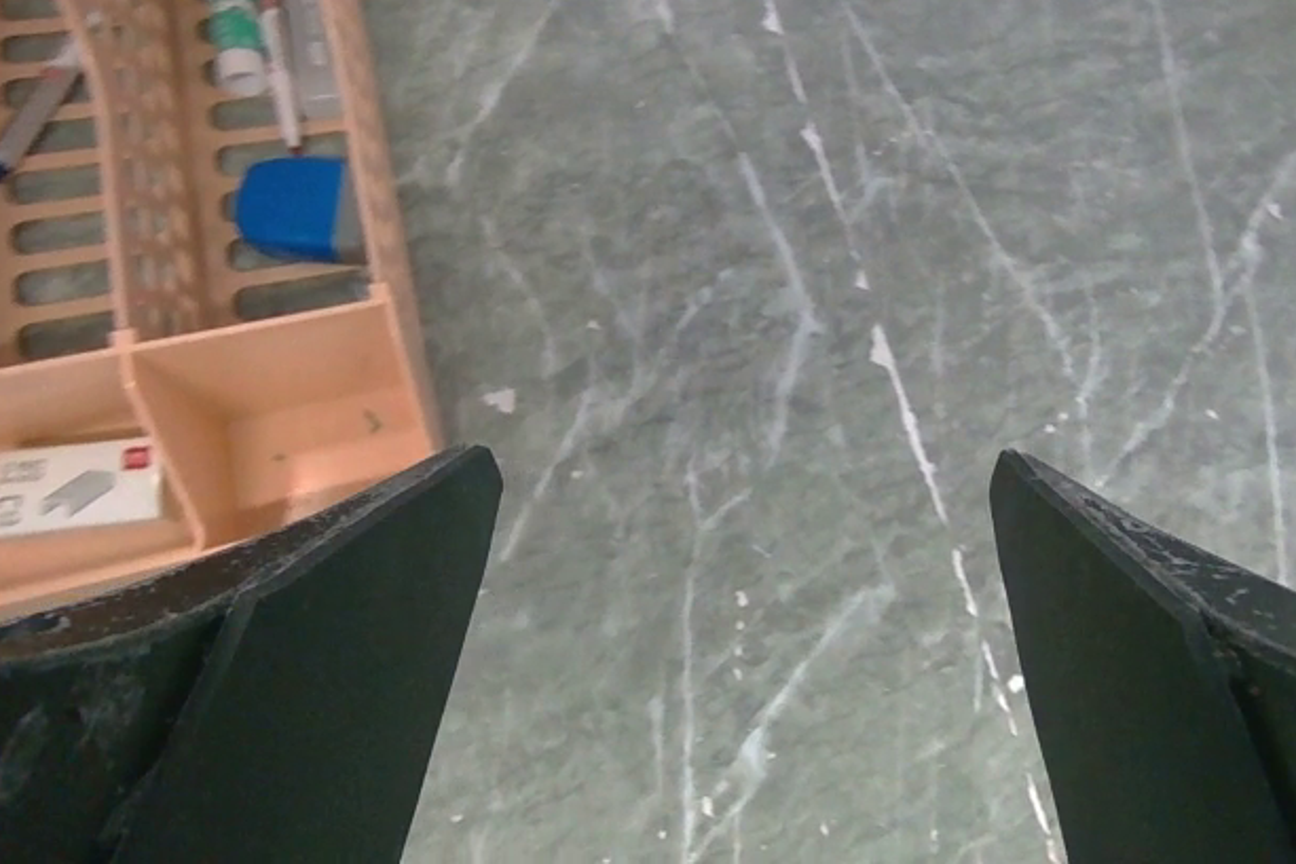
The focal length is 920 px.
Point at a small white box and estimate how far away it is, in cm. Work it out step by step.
Pixel: (66, 484)
Opposite edges: (65, 446), (74, 526)
Apparent size = √((74 − 65)² + (526 − 446)²) = 81 px
Actual size ≈ 2.9 cm
Distance from the camera = focal length × actual size ÷ apparent size = 920 × 2.9 ÷ 81 = 32.9 cm
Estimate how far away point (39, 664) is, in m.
0.061
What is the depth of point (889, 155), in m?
0.484
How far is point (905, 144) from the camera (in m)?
0.488
